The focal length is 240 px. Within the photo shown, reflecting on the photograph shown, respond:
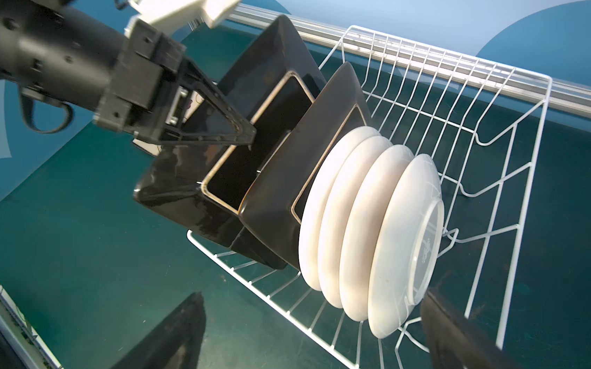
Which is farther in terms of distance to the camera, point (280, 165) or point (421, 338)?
point (421, 338)

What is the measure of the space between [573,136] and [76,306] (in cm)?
89.2

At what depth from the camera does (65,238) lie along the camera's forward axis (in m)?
0.46

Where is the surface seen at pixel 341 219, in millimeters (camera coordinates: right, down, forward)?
(44, 29, 219)

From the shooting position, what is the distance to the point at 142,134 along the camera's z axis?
15.8 cm

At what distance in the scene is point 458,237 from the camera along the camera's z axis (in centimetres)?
35.7

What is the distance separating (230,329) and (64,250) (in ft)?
1.13

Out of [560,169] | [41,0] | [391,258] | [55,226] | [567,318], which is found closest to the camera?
[41,0]

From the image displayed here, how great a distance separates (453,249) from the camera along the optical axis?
35.1 cm

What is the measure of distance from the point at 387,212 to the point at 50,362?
51.8cm

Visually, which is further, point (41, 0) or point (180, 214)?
point (180, 214)

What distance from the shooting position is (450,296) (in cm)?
32.9

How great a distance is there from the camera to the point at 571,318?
0.30 meters

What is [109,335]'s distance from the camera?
382 mm

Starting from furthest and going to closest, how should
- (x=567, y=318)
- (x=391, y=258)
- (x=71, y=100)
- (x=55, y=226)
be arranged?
(x=55, y=226) > (x=567, y=318) > (x=391, y=258) > (x=71, y=100)

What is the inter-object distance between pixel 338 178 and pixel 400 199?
0.193 ft

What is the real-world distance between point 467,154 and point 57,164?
2.763 feet

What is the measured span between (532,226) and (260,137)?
1.406ft

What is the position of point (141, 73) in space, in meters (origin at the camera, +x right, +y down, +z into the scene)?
(-0.094, -0.064, 0.144)

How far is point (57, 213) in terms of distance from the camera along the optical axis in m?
0.49

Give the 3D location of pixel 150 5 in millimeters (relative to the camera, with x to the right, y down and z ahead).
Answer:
(-109, -126, 173)

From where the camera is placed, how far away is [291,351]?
33.5 centimetres

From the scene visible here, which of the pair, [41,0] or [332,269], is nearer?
[41,0]
